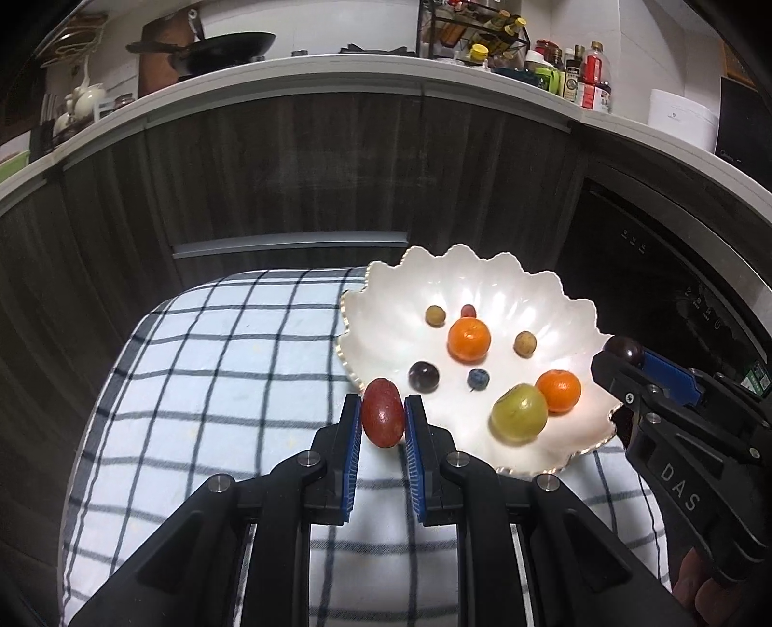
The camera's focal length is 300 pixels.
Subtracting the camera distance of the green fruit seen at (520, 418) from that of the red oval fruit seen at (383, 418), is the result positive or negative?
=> negative
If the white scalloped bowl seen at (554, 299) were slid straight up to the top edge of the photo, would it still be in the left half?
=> no
